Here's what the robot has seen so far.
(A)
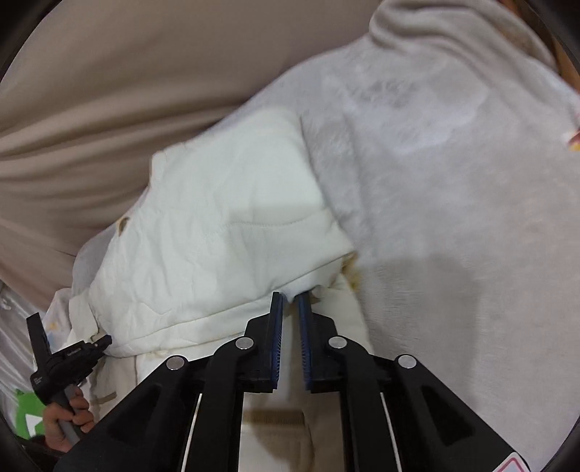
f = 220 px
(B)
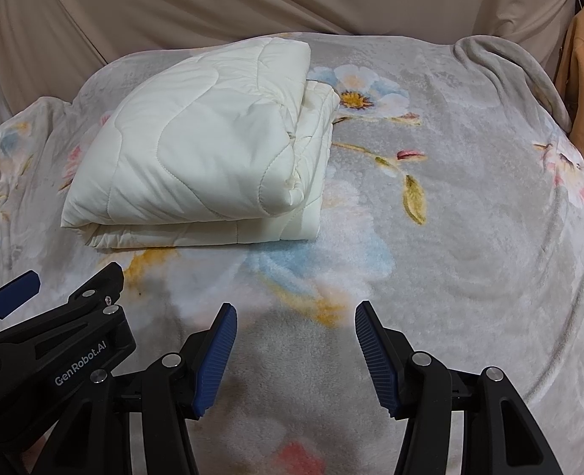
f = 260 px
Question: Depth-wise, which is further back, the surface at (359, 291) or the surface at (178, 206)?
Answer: surface at (359, 291)

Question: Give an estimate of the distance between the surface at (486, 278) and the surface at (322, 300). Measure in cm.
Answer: 16.3

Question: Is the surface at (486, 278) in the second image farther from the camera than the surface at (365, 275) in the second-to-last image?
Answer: Yes

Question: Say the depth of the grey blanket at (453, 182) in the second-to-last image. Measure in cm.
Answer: 13.3

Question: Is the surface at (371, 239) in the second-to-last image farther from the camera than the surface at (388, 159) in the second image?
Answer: No

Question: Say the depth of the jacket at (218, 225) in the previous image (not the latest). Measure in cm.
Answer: 18.9

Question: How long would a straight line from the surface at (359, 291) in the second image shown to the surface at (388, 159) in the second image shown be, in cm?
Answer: 17.4

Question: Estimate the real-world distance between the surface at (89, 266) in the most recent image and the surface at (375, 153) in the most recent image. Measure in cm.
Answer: 36.7

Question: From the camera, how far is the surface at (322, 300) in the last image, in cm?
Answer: 20.7

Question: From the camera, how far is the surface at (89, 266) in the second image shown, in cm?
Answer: 23.6

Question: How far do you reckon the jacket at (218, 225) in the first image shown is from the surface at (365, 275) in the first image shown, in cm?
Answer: 12.7

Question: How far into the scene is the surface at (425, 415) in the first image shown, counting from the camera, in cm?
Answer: 4.2

